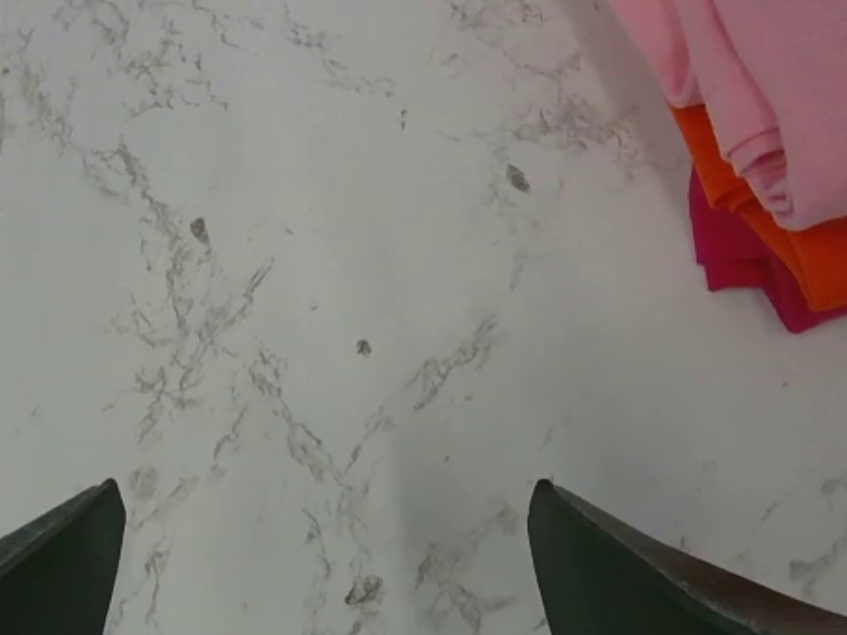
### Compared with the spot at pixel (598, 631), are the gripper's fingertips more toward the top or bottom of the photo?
top

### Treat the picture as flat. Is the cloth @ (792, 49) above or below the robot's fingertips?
above

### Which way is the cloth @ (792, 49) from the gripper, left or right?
right

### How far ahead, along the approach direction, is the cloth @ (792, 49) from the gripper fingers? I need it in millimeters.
86mm

